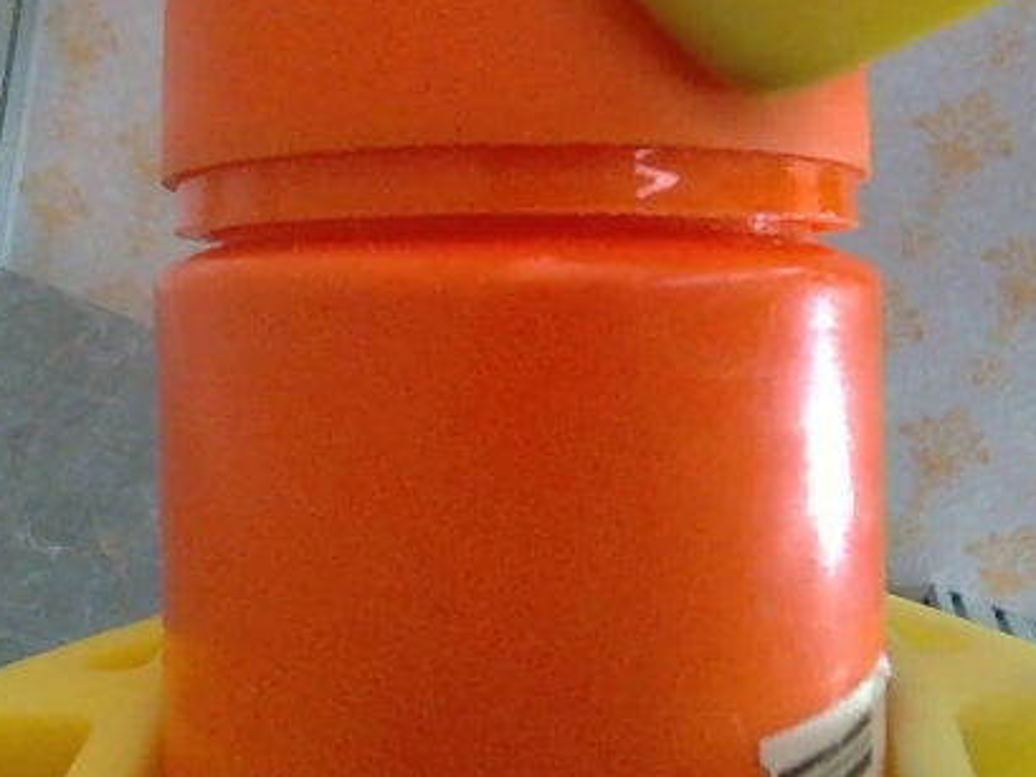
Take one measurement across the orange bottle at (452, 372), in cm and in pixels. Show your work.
True size ≈ 4.7 cm
Opposite edges: (163, 375), (880, 368)
Size in the image = √((880 − 163)² + (375 − 368)²) = 717 px
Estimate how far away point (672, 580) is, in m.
0.055
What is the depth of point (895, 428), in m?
0.642
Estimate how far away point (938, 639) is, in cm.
7.6
